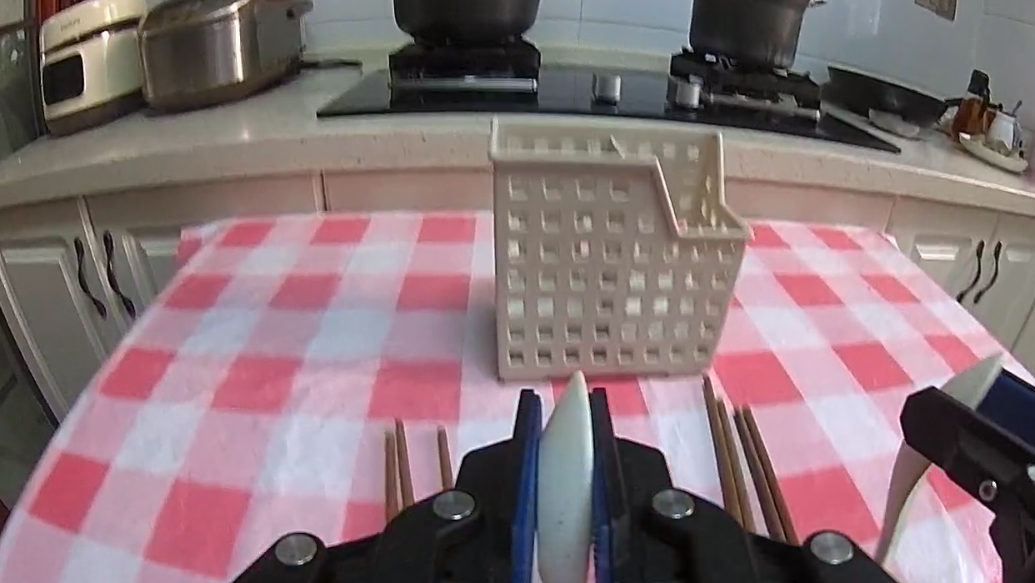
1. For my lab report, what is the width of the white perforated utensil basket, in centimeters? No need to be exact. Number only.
14
